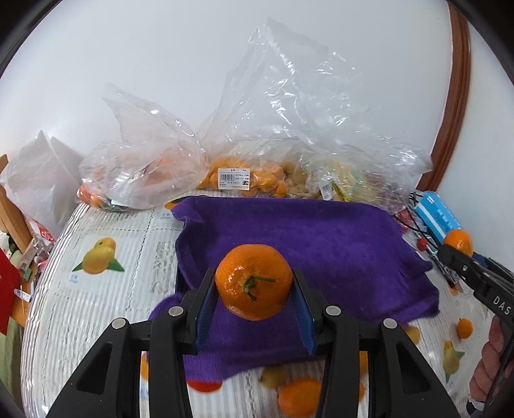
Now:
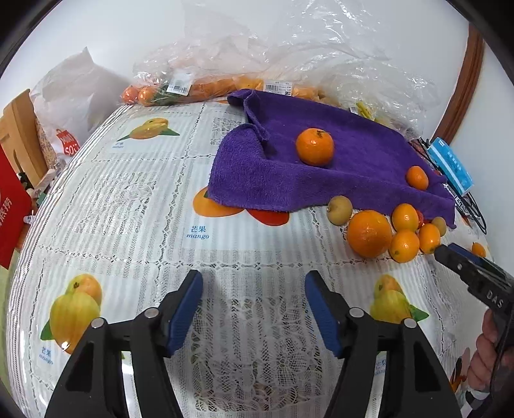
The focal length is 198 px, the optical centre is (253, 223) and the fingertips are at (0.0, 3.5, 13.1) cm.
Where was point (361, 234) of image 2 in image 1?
[286, 409]
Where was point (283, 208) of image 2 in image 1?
[214, 380]
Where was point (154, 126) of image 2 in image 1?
[102, 252]
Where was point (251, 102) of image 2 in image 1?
[186, 235]
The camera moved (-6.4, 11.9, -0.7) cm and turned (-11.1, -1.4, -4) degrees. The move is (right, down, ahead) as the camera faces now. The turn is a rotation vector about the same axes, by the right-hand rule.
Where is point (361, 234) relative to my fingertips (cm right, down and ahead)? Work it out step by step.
Match in image 1: (286, 409)
Lens distortion: too large to triangulate
Depth by eye ≈ 13.8 cm
Right of the camera ≈ 8.4 cm
Down from the camera ≈ 0.9 cm
From the fingertips = (right, down, depth) − fingertips = (8.4, 0.9, 13.8) − (0.0, 3.5, 13.1) = (8.4, -2.6, 0.7) cm
Would closing now pinch that exact spot? no
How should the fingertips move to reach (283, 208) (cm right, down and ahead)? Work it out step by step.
Match in image 1: (214, 380)
Lens distortion: too large to triangulate
Depth by eye ≈ 16.1 cm
Right of the camera = (x − centre x) × depth ÷ focal length = (283 − 253) × 16.1 ÷ 198 = 2.4 cm
Down from the camera = (y − centre y) × depth ÷ focal length = (208 − 223) × 16.1 ÷ 198 = -1.2 cm
From the fingertips = (right, down, depth) − fingertips = (2.4, -1.2, 16.1) − (0.0, 3.5, 13.1) = (2.4, -4.7, 3.0) cm
Would closing now pinch that exact spot? no
